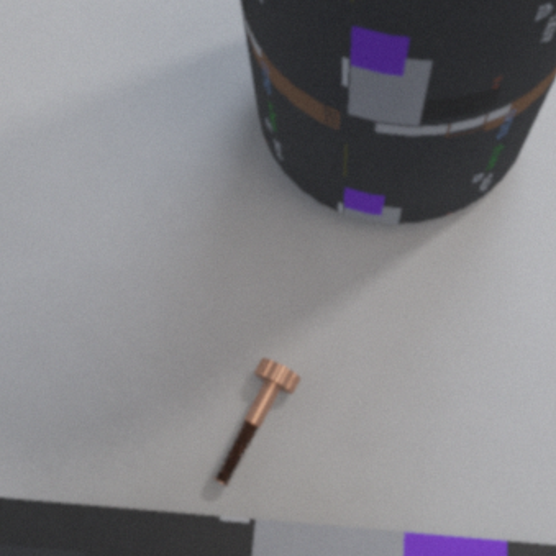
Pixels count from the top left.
the bolt at pixel [258, 412] distance from lens = 17.9 centimeters.
the spot at [491, 82] distance from lens = 13.7 centimeters.
the spot at [414, 474] distance from lens = 17.9 centimeters.
the spot at [184, 381] distance from lens = 18.9 centimeters.
the spot at [230, 327] distance from lens = 19.2 centimeters.
the spot at [200, 446] distance from lens = 18.4 centimeters.
